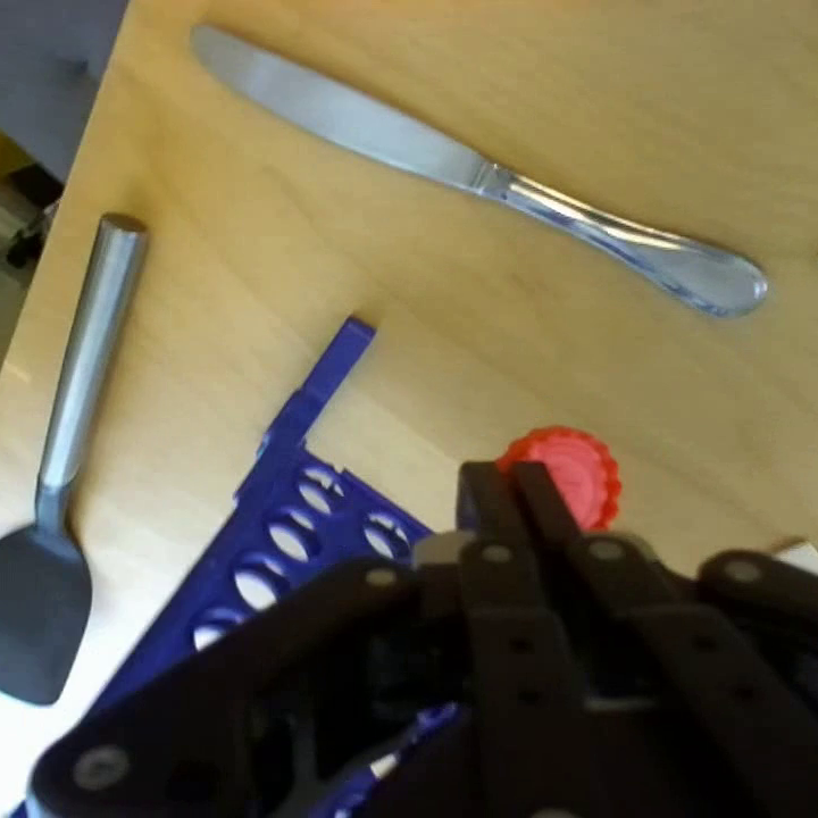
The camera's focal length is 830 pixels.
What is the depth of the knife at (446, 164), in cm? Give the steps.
Real size ≈ 24.5 cm
Edges: (198, 56), (761, 301)
Size in the image = √((761 − 198)² + (301 − 56)²) = 614 px
Distance from the camera = focal length × real size ÷ size in the image = 830 × 24.5 ÷ 614 = 33.1 cm
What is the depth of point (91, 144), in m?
0.38
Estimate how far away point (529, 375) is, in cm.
37.6
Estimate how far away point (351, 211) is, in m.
0.36
